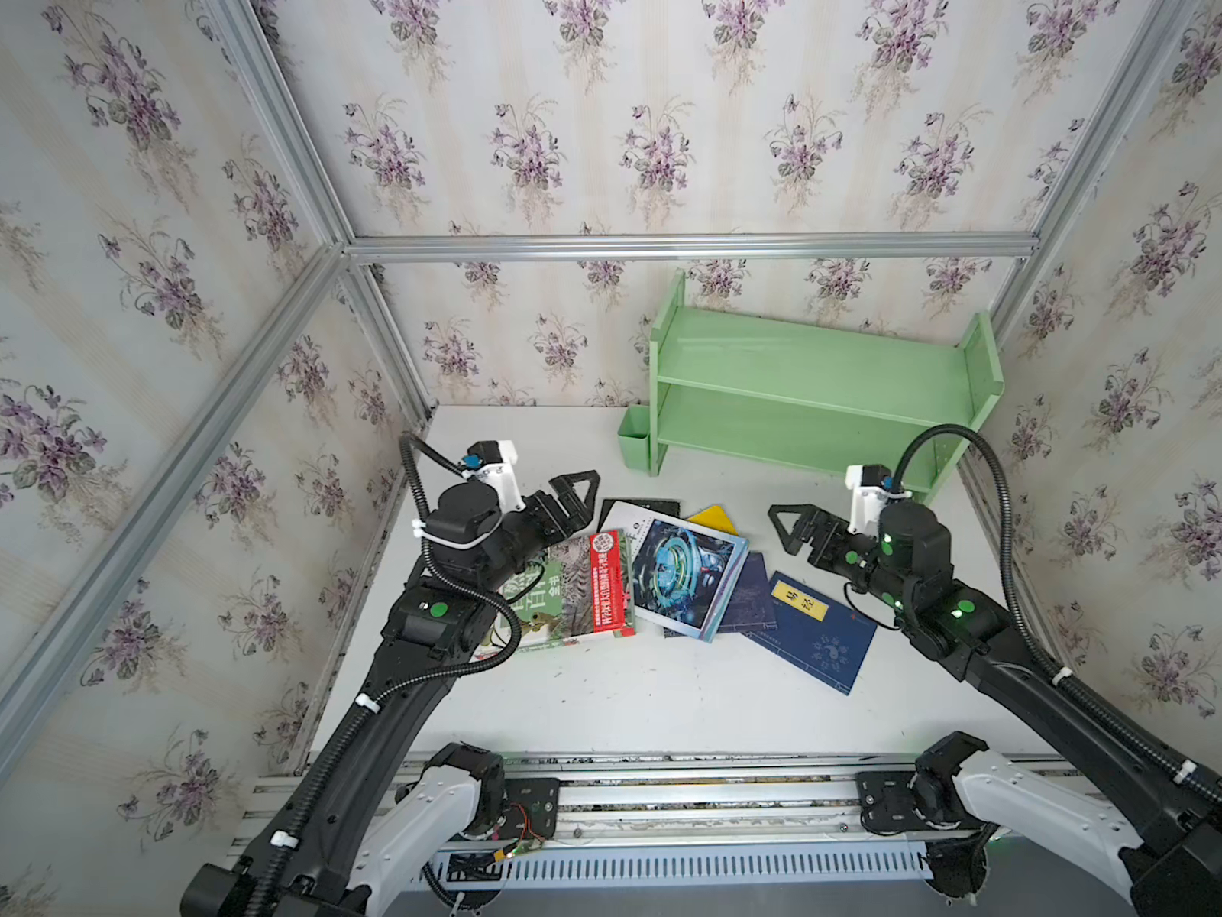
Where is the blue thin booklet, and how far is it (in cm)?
(829, 640), 89.2 cm
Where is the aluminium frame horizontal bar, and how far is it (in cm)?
(580, 247), 101.8 cm
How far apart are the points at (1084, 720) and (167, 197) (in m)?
1.081
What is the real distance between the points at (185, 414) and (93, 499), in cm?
14.7
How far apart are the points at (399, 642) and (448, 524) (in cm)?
11.0
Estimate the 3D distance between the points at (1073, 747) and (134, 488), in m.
0.950
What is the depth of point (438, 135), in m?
0.902
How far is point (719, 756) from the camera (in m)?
0.809
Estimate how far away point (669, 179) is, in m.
0.951
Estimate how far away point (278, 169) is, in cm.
82.7
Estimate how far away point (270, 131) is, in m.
0.798
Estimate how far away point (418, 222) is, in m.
1.002
